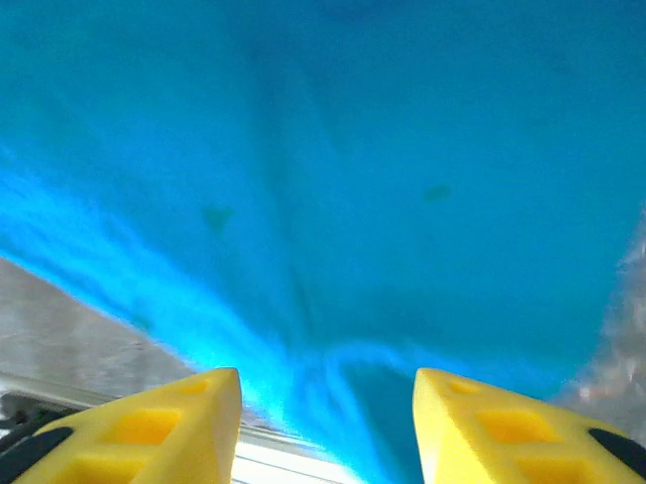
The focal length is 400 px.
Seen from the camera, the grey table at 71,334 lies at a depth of 41 cm.
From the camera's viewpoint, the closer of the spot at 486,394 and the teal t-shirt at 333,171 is the spot at 486,394.
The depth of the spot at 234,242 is 24 cm.
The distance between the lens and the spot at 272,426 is 32 cm.
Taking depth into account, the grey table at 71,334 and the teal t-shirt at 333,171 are 36 cm apart.
